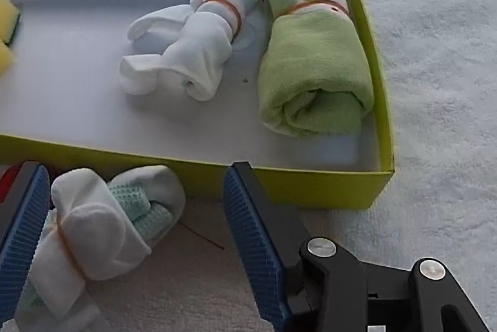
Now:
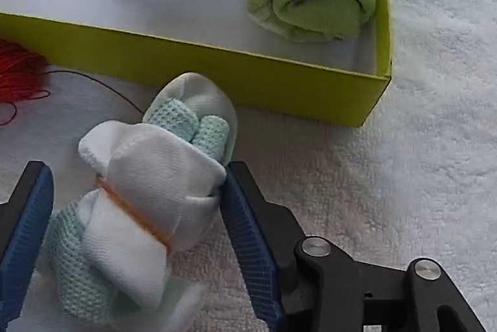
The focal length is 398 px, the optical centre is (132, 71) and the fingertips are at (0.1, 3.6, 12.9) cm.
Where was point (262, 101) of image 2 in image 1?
[281, 199]
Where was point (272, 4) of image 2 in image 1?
[284, 113]
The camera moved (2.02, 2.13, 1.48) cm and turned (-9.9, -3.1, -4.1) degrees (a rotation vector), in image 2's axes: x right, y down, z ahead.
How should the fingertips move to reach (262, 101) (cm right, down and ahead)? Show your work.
In image 1: (281, 199)
Lens distortion: too large to triangulate
Estimated depth ~ 13.9 cm
Right of the camera ~ 4.8 cm
Down from the camera ~ 1.1 cm
From the fingertips = (right, down, depth) - fingertips = (4.8, 1.1, 13.9) - (0.1, 3.6, 12.9) = (4.7, -2.5, 1.0) cm
Is that point where the fingertips would close? no
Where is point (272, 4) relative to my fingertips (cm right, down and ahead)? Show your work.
In image 1: (284, 113)
Lens distortion: too large to triangulate
Estimated depth ~ 14.6 cm
Right of the camera ~ 5.5 cm
Down from the camera ~ -2.6 cm
From the fingertips = (right, down, depth) - fingertips = (5.5, -2.6, 14.6) - (0.1, 3.6, 12.9) = (5.4, -6.2, 1.7) cm
Is that point where the fingertips would close? no
